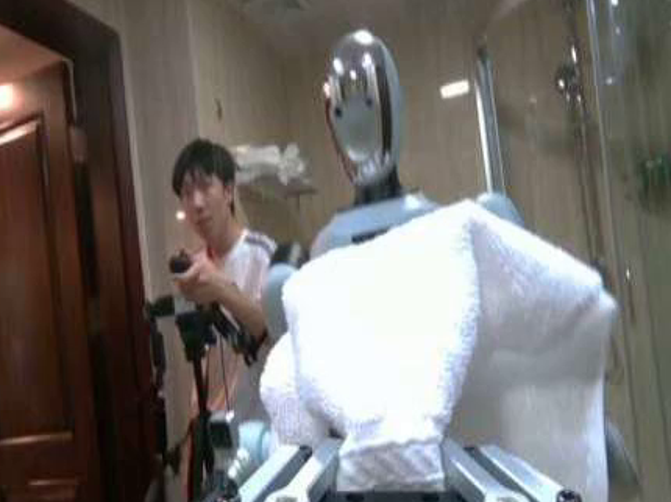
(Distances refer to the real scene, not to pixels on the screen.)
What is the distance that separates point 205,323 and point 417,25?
1.810 m

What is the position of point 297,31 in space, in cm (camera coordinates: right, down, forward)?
(-18.4, -83.7, 257.8)

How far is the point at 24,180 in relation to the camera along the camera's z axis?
1.941 m

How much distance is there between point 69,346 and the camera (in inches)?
73.52

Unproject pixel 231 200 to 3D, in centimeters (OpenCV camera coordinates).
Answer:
(-33.7, -12.7, 168.4)

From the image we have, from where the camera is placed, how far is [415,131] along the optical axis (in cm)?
272.5

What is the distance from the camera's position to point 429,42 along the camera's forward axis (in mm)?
2657

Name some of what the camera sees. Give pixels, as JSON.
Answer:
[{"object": "towel", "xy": [437, 339]}]

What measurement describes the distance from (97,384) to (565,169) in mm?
2190

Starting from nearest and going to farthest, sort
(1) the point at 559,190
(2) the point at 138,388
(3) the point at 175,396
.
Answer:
(3) the point at 175,396, (2) the point at 138,388, (1) the point at 559,190

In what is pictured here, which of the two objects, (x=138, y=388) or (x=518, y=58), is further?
(x=518, y=58)

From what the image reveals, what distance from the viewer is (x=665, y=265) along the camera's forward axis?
5.185 ft

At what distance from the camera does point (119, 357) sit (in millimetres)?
1821

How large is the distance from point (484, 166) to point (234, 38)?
1.313 metres

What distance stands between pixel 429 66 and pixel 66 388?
6.661 ft

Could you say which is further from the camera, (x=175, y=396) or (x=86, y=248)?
(x=86, y=248)

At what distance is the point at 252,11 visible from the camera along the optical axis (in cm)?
236.0

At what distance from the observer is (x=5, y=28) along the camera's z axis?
5.566ft
